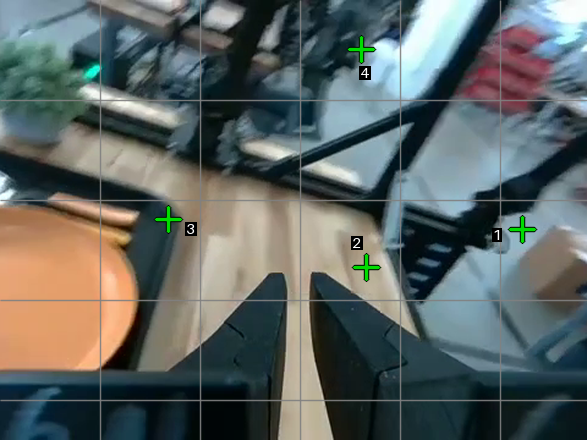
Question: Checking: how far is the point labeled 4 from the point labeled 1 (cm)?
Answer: Approximately 255.0 cm

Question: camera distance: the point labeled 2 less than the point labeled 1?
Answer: Yes

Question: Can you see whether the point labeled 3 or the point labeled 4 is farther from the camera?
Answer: The point labeled 4

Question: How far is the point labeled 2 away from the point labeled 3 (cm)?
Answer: Approximately 32.8 cm

